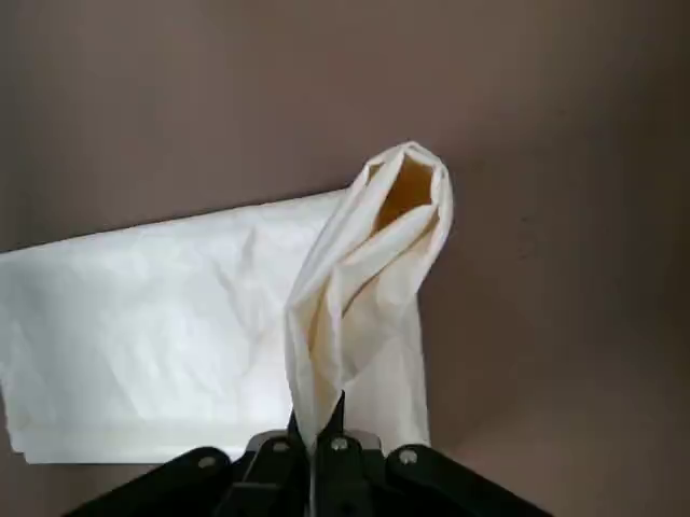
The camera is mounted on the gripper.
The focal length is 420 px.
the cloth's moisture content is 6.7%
Q: Given the spot at (267,383) and the spot at (670,128), return the one farther from the camera.
A: The spot at (267,383), it's more distant.
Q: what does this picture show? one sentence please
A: a black gripper is pinching a piece of white cloth that lies on a plain brown surface.
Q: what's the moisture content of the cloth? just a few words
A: 6.7%
Q: Compute the depth of the cloth seen at (367,280) in camera coordinates. Measure in millimetres.
A: Depth: 151 mm.
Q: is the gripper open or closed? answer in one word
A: closed
Q: How far is the spot at (498,322) from the spot at (485,305)? Measure in millimetres.
A: About 17 mm apart.
Q: distance from the spot at (244,441) to the cloth seen at (367,280)? Measure in millimetres.
A: They're about 323 mm apart.
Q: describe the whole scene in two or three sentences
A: a white cloth is spread on a plain brownish surface, reaching off to the left side of the view. part of it is bunched up into a raised fold, with a yellowish shadow inside. a black gripper at the bottom is holding the end of that fold.
